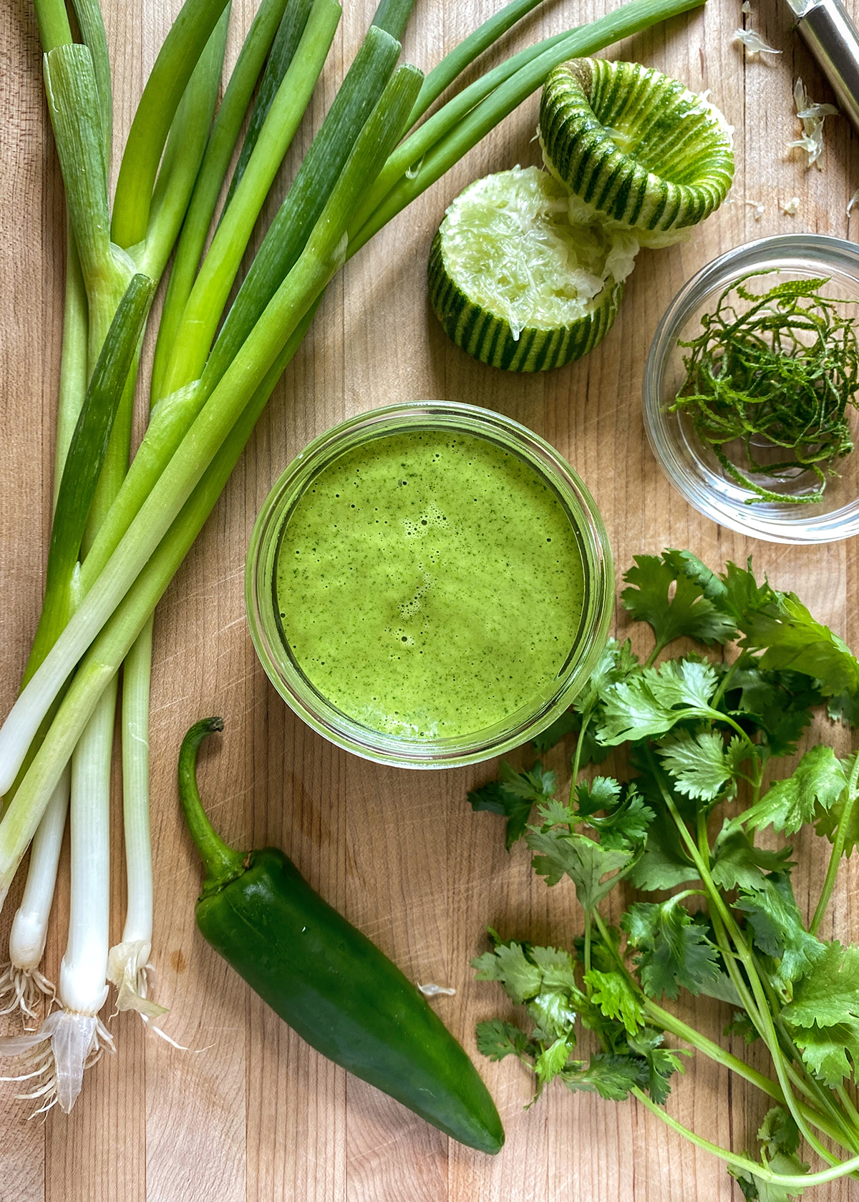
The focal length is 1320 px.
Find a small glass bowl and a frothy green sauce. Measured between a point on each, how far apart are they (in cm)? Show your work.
Small glass bowl: pixel (313, 696), depth: about 30.8 cm
Frothy green sauce: pixel (429, 583), depth: about 30.5 cm
Offset across the image: about 3.8 cm
Depth offset = 30.8 - 30.5 = 0.3 cm
Straight-line distance = sqrt(offset across the image^2 + depth offset^2) = sqrt(3.8^2 + 0.3^2) = 3.8 cm
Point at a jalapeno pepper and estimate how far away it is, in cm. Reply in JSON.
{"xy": [331, 977], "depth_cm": 32.2}
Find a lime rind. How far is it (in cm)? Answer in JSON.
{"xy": [525, 273], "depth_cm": 31.8}
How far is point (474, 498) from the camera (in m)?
0.309
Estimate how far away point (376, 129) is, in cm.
29.8
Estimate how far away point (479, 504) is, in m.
0.309
